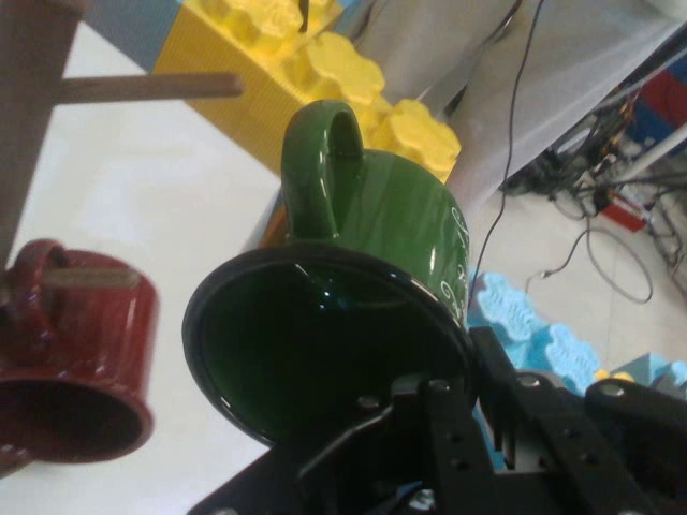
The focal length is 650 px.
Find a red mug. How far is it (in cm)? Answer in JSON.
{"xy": [76, 354], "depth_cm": 31.8}
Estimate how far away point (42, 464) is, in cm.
39.7
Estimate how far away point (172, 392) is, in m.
0.465
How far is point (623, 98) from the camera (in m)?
1.943
